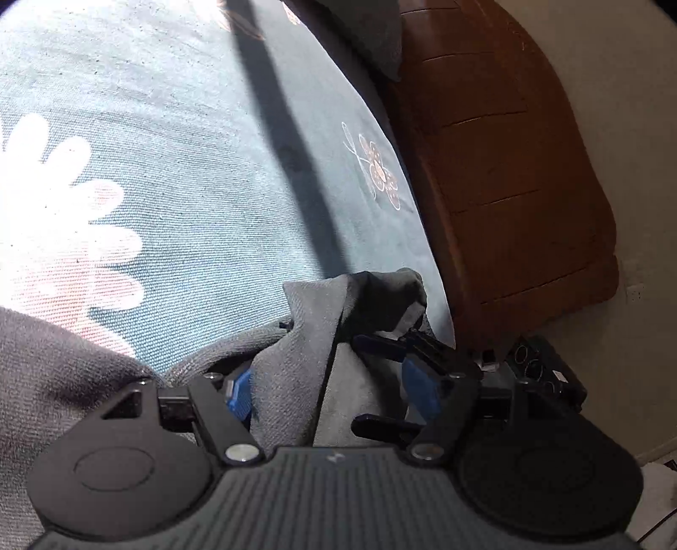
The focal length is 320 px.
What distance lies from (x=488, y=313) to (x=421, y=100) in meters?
0.660

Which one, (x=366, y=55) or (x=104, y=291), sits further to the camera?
(x=366, y=55)

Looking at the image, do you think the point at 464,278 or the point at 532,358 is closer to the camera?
the point at 532,358

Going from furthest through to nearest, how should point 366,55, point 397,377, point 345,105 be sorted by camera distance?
point 366,55
point 345,105
point 397,377

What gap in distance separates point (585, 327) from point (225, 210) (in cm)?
107.8

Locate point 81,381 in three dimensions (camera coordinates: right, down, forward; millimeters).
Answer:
(-80, 30, 72)

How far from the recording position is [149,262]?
11.7 cm

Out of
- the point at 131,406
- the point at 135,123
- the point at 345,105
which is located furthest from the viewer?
the point at 345,105

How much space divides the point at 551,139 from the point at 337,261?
3.033 ft

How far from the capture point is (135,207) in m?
0.114

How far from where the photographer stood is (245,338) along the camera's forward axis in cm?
14.2

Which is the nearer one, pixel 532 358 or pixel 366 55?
pixel 532 358

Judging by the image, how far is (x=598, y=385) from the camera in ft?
2.449

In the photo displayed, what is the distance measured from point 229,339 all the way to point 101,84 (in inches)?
5.72

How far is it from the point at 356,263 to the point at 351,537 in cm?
28.5

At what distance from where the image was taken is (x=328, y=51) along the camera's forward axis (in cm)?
49.6

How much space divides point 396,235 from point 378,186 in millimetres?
85

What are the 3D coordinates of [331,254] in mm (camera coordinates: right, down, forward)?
(-3, -28, 270)

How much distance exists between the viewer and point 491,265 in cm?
80.0

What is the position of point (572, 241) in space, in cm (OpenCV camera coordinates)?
(70.1, -13.4, 73.8)

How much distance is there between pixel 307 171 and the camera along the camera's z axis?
10.74 inches

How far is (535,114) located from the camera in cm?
74.4

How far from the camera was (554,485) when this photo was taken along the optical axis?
4.2 centimetres
